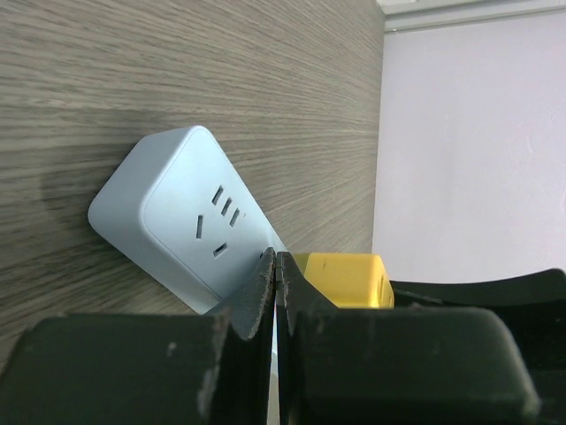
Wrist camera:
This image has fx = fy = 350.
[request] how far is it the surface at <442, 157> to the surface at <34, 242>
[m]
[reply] 0.492 meters.
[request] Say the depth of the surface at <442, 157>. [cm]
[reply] 48.2 centimeters.
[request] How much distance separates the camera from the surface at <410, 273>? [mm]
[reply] 529 millimeters.
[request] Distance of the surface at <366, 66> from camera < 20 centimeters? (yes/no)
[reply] No.
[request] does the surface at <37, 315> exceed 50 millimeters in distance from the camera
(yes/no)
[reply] Yes.
